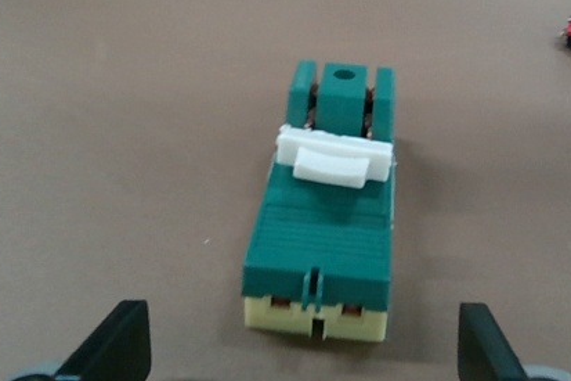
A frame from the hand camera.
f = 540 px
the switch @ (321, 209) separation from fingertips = 4 cm
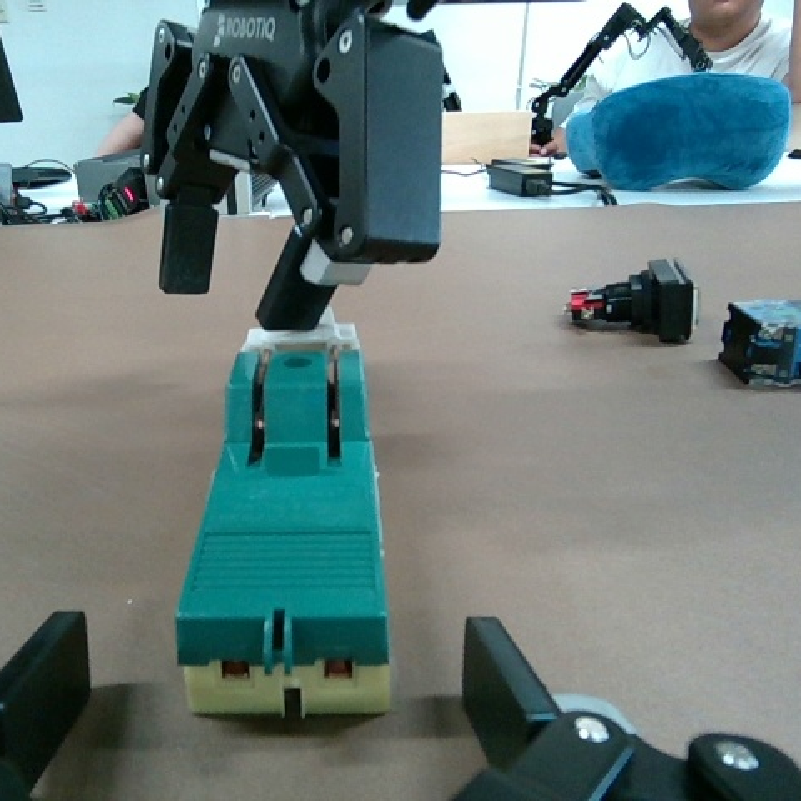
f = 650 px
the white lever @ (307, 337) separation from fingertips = 10 cm
